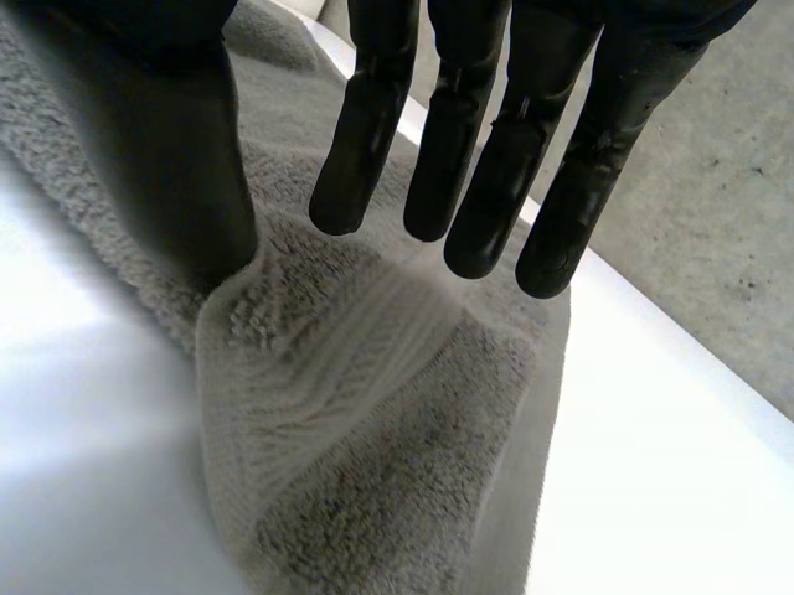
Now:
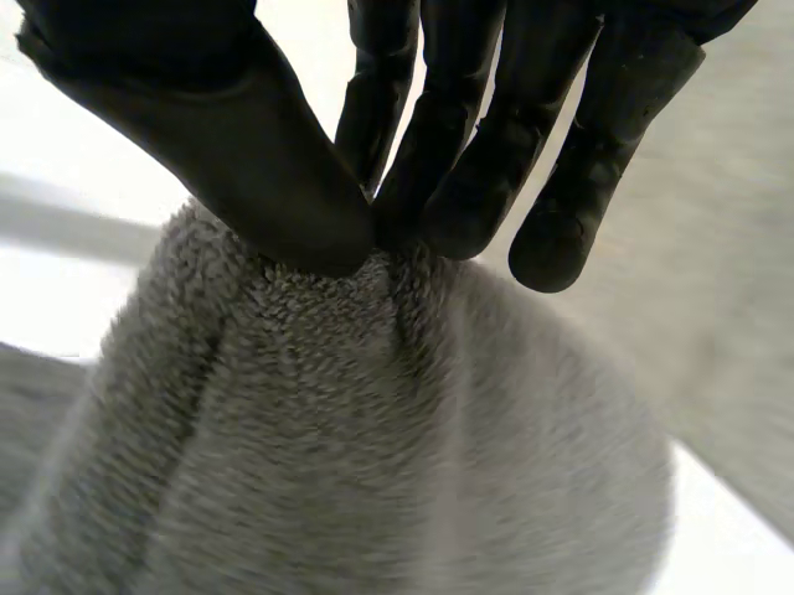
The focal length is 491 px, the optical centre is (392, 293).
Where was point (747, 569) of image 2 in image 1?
[638, 332]
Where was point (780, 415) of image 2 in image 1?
[674, 213]
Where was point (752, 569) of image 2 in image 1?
[642, 333]
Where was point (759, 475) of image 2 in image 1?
[651, 271]
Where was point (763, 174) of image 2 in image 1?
out of view
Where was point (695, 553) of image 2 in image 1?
[597, 316]
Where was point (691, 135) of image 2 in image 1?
out of view
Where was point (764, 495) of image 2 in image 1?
[654, 288]
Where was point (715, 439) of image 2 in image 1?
[615, 244]
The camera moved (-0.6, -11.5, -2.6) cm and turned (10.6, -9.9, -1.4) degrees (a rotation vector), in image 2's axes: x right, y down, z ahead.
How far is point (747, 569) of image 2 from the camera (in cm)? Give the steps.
Match in image 1: (638, 332)
Lens distortion: small
With the camera's turn undone = (638, 332) rotated by (-10.6, 9.9, 1.4) degrees = (765, 444)
Shift in y = 444 - 569 = -125 px
Pixels from centre = 444 - 293 = 151 px
Depth = (focal length × move down - pixels from centre × move ahead) / shift = (491 × (-11.5) - 151 × (-2.6)) / (-125) = (-5646.5 - (-392.6)) / (-125) = -5253.9 / (-125) = 42.0 cm
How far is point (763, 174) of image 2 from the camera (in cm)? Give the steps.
Match in image 1: out of view, so can't triangulate
Depth by eye ≈ 54.6 cm
